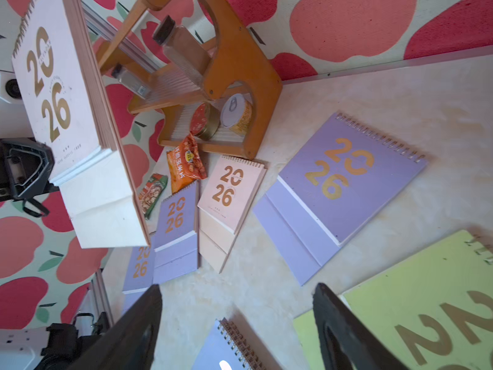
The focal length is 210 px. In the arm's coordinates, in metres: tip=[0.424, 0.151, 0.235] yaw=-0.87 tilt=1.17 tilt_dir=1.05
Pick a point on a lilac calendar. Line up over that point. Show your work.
Lilac calendar: at (349, 170)
Spot straight below the gripper: (358, 313)
Gap right in the image ≈ 0.040 m, ignoring height (the point only appears left of the landing spot because of the viewpoint)
Gap up in the image ≈ 0.164 m
Image right, in the arm's axes = (cos(yaw), sin(yaw)) = (cos(-0.87), sin(-0.87)) = (0.645, -0.764)
Image up, in the arm's axes = (-sin(yaw), cos(yaw)) = (0.764, 0.645)
Move = gap right × image right + gap up × image up = 0.040 × (0.645, -0.764) + 0.164 × (0.764, 0.645) = (0.151, 0.075) m
Target = tip + move = (0.424, 0.151) + (0.151, 0.075) = (0.575, 0.226) m
Length of the move = √(0.151² + 0.075²) = 0.169 m
Lined up already (within 0.02 m)? 0.169 ≥ 0.02, so no
